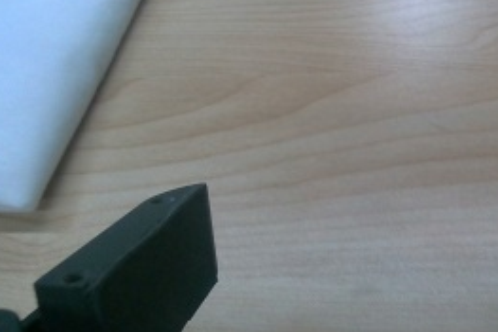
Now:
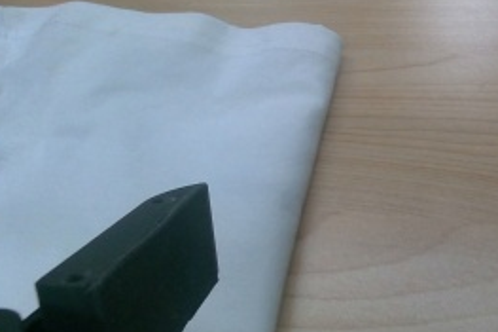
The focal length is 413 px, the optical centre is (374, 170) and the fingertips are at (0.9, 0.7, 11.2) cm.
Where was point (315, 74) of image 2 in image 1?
out of view
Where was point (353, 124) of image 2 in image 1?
[169, 7]
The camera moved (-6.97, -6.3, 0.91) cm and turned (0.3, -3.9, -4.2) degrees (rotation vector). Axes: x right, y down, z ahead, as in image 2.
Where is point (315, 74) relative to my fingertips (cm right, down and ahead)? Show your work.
In image 1: out of view, so can't triangulate
Depth ≈ 19.2 cm
Right of the camera = (x - centre x) · depth / focal length = (315 - 374) · 19.2 / 413 = -2.7 cm
Down from the camera = (y - centre y) · depth / focal length = (74 - 170) · 19.2 / 413 = -4.5 cm
From the fingertips = (right, down, depth) - fingertips = (-2.7, -4.5, 19.2) - (0.9, 0.7, 11.2) = (-3.6, -5.2, 8.0) cm
Between the fingers? no
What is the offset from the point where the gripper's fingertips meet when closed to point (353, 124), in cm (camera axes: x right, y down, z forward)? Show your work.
In image 1: (169, 7)
Lens distortion: small
Without the rotation = (169, 7) rotated by (-0.3, 3.9, 4.2) degrees = (215, 1)
Parallax in x = 215 - 353 = -138 px
Pixels from centre = 215 - 374 = -159 px
Depth = (focal length · move right - pixels from centre · move ahead) / parallax = (413 · (-6.97) - (-159) · 0.91) / (-138) = (-2878.61 - (-144.69)) / (-138) = -2733.92 / (-138) = 19.8 cm
Right of the camera = (x - centre x) · depth / focal length = (353 - 374) · 19.8 / 413 = -1.0 cm
Down from the camera = (y - centre y) · depth / focal length = (124 - 170) · 19.8 / 413 = -2.2 cm
From the fingertips = (right, down, depth) - fingertips = (-1.0, -2.2, 19.8) - (0.9, 0.7, 11.2) = (-1.9, -2.9, 8.6) cm
Between the fingers? no
